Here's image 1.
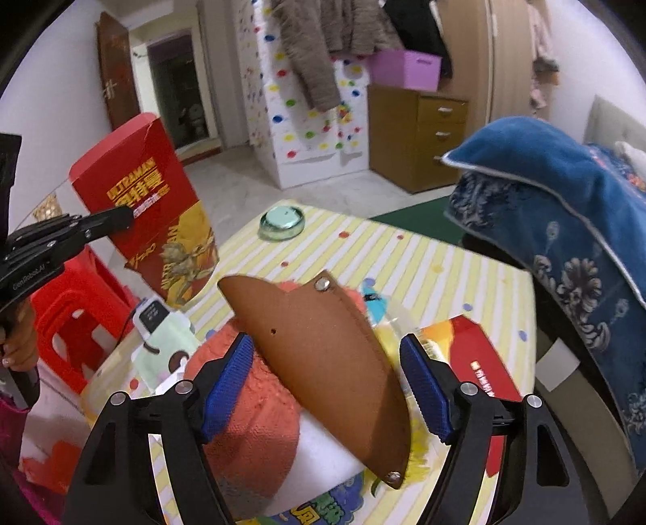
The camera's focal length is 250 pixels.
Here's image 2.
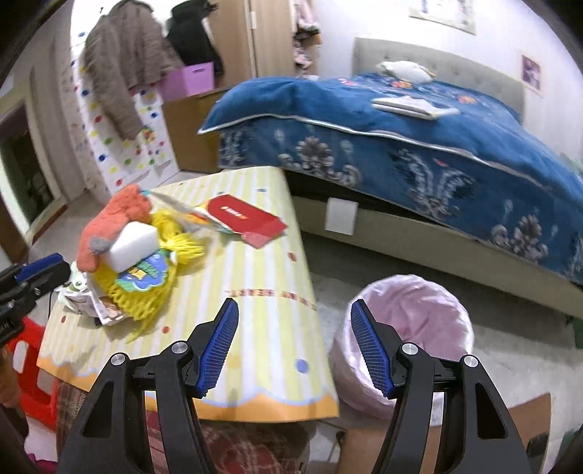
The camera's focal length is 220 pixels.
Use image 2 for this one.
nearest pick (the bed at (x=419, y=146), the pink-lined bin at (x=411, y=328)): The bed.
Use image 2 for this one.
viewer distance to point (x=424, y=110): 330 millimeters.
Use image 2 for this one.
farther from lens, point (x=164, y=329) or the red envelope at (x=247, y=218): The red envelope at (x=247, y=218).
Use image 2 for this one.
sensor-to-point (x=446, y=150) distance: 345 millimeters.
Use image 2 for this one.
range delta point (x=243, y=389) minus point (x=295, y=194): -489 millimeters.
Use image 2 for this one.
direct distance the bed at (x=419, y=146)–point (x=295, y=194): 380 millimeters.
